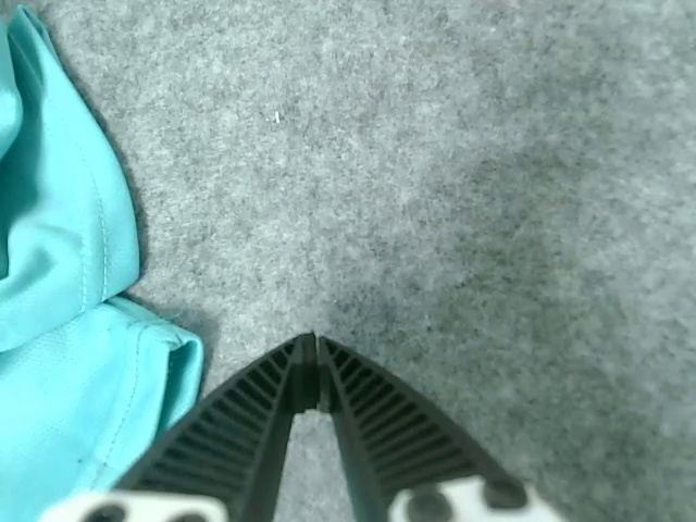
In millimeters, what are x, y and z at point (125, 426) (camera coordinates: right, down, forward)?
(-63, 47, 140)

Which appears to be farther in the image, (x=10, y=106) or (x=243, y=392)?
(x=10, y=106)

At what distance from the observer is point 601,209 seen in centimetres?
14.1

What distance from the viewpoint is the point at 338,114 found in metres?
0.157

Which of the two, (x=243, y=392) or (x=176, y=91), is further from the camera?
(x=176, y=91)

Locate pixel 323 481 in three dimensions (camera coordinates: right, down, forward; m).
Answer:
(-0.007, 0.062, 0.140)

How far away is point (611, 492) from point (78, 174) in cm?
18.1

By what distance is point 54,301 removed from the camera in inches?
5.66

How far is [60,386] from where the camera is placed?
0.483ft

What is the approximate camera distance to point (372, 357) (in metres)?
0.144

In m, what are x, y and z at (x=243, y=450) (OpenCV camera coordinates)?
(-0.018, 0.033, 0.087)

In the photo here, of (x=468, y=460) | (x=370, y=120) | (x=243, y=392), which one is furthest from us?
(x=370, y=120)

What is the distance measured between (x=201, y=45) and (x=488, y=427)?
0.153 m

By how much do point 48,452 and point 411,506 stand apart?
0.123 m

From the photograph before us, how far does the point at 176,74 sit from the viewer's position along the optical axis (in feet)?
0.552

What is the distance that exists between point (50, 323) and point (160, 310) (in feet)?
0.100

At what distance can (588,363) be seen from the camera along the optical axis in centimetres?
13.5

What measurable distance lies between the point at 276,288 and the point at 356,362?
4.7 cm

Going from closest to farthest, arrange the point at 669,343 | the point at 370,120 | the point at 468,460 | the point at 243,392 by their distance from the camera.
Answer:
the point at 468,460 < the point at 243,392 < the point at 669,343 < the point at 370,120

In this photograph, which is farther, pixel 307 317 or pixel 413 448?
pixel 307 317

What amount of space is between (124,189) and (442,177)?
3.99 inches

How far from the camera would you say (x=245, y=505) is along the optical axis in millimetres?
74

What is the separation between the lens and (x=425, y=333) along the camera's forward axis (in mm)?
143
